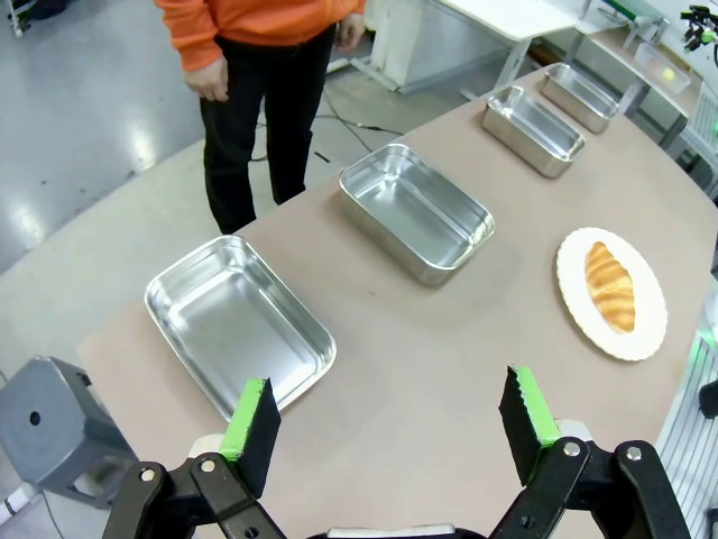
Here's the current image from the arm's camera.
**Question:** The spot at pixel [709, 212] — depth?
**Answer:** 72.6 cm

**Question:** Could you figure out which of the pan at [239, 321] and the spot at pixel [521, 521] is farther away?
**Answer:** The pan at [239, 321]

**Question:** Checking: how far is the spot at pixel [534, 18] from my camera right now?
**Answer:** 108.6 cm

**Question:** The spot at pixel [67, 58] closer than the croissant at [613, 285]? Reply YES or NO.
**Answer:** NO

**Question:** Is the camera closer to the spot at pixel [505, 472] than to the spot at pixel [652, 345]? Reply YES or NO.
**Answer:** YES

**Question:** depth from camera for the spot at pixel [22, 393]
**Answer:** 68.1 cm

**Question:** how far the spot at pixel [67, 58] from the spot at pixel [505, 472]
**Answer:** 323.7 cm

